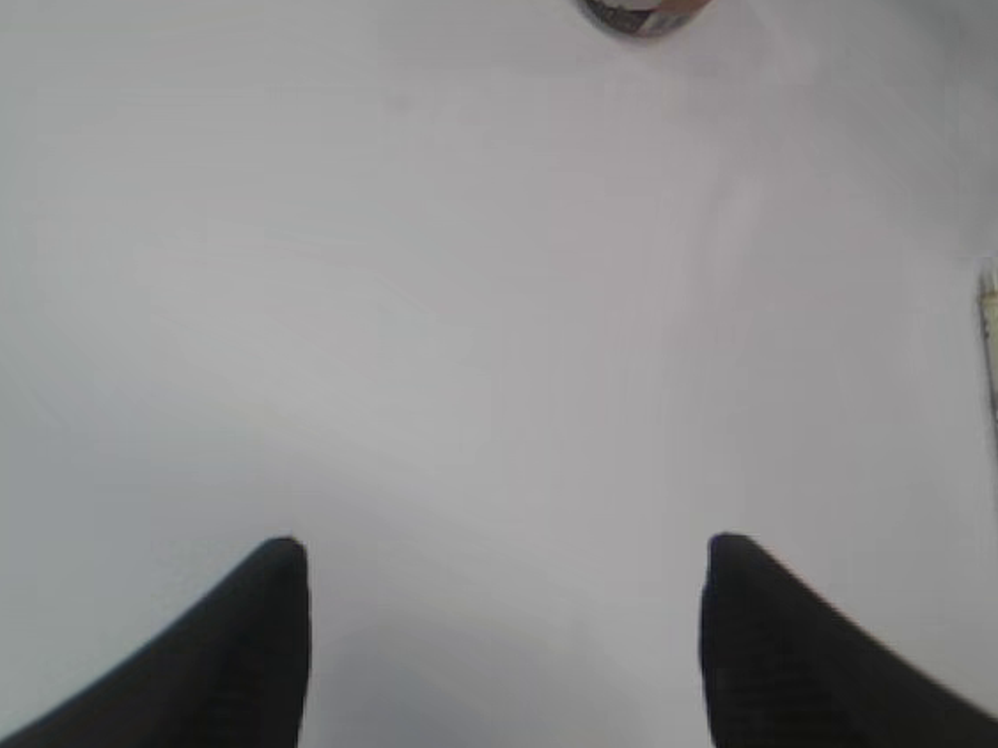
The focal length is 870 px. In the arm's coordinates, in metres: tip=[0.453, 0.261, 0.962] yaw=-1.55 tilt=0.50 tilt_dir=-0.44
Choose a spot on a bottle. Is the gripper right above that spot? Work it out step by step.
Bottle: at (639, 4)
Spot straight below the gripper: (370, 500)
Gap right in the image: about 0.089 m
Gap up in the image: about 0.176 m
Image right, in the arm's axes = (cos(yaw), sin(yaw)) = (cos(-1.55), sin(-1.55)) = (0.021, -1.000)
Image up, in the arm's axes = (-sin(yaw), cos(yaw)) = (1.000, 0.021)
Move = gap right * image right + gap up * image up = 0.089 * (0.021, -1.000) + 0.176 * (1.000, 0.021) = (0.178, -0.085) m
Target = tip + move = (0.453, 0.261) + (0.178, -0.085) = (0.631, 0.176) m
Length of the move = sqrt(0.178^2 + (-0.085)^2) = 0.197 m
Lined up (within 0.02 m)? 0.197 >= 0.02, so no
